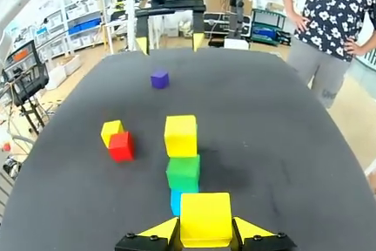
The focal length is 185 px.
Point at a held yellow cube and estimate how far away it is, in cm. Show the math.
Position in the image: (206, 218)
Edges: (180, 220), (232, 220)
Span in the image = 232 - 180 = 52 px
Actual span: about 3.0 cm
Distance = focal length * actual span / span in the image = 185 * 3.0 / 52 = 10.7 cm
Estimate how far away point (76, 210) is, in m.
0.194
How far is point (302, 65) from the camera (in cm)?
88.9
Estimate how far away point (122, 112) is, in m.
0.331
